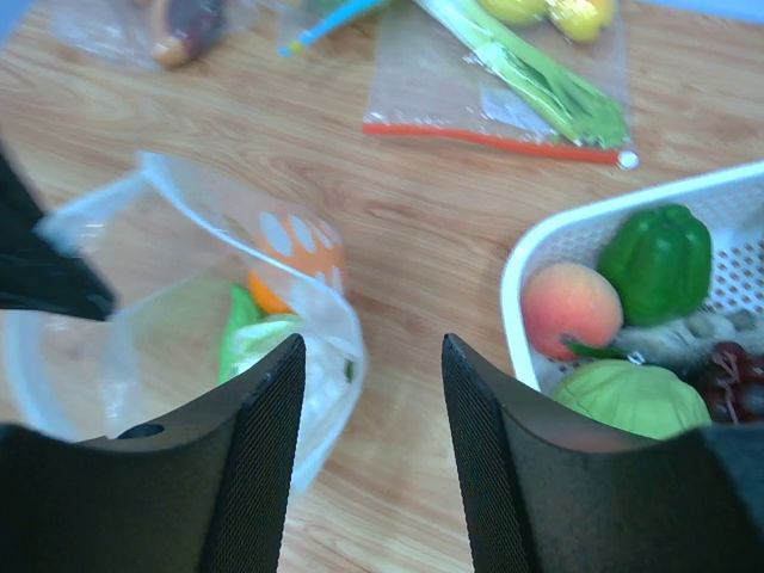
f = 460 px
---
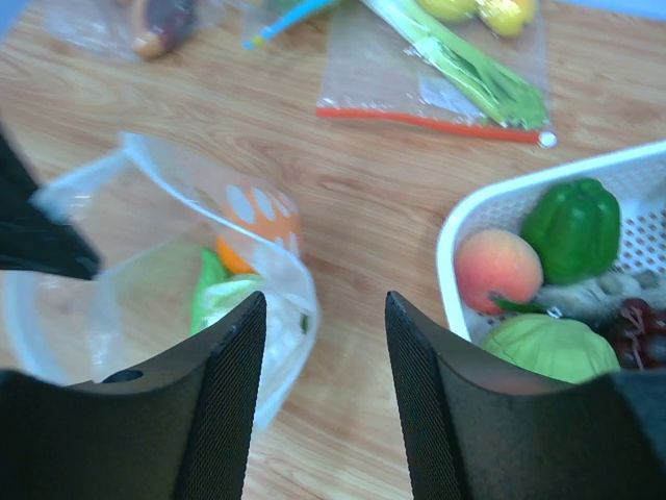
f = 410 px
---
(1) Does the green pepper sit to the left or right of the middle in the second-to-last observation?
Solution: Right
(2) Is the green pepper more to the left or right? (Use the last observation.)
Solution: Right
